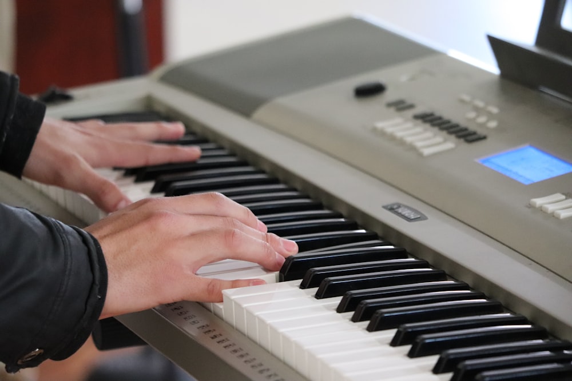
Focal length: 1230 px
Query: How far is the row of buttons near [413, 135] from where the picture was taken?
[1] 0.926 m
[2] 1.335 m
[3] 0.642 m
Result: 1
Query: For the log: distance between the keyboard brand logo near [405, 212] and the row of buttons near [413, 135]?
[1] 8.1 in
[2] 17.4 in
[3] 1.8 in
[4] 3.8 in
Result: 4
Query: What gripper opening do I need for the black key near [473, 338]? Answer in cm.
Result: 0.9 cm
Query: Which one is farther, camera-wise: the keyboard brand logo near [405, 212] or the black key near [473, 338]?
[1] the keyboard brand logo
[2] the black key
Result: 1
